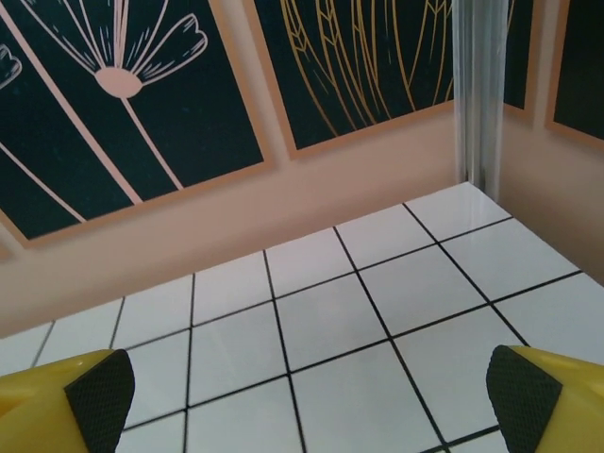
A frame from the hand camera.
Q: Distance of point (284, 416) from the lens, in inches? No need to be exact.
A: 12 inches, roughly.
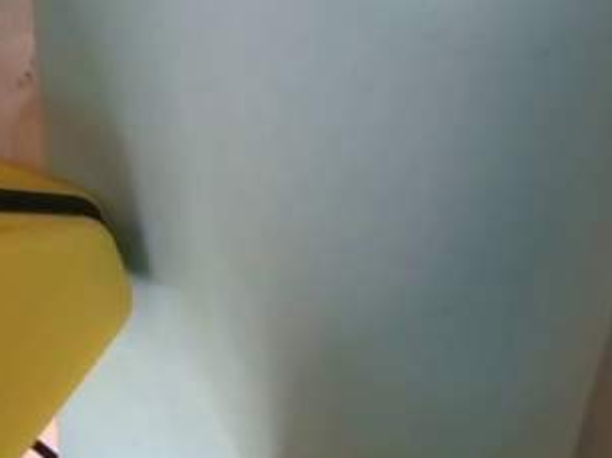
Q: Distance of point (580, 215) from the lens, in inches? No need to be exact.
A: 3 inches, roughly.
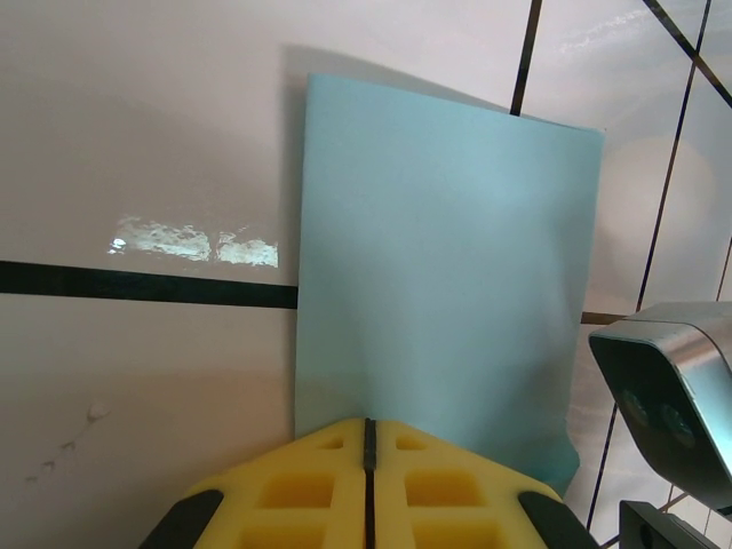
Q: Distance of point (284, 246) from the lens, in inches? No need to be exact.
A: 3 inches, roughly.
